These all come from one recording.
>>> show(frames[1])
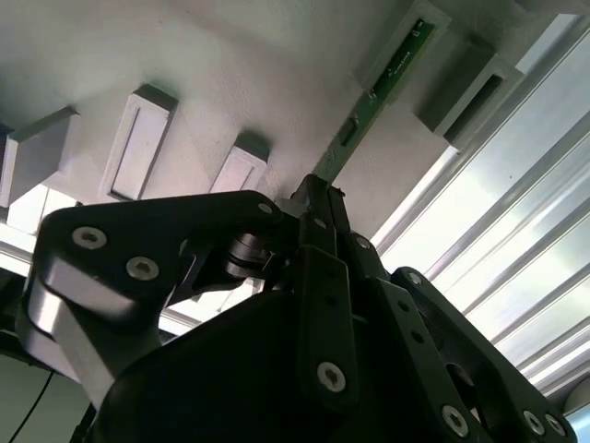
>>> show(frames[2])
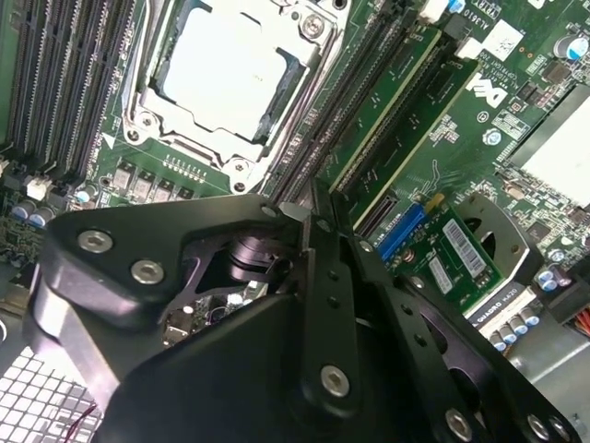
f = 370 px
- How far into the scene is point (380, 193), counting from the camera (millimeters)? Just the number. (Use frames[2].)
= 154
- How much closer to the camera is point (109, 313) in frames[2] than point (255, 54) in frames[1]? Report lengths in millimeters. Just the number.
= 85
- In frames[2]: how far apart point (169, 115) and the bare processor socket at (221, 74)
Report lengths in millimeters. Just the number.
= 31
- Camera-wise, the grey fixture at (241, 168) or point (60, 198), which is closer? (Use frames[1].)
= grey fixture at (241, 168)
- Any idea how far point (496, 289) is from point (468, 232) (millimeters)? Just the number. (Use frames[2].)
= 29
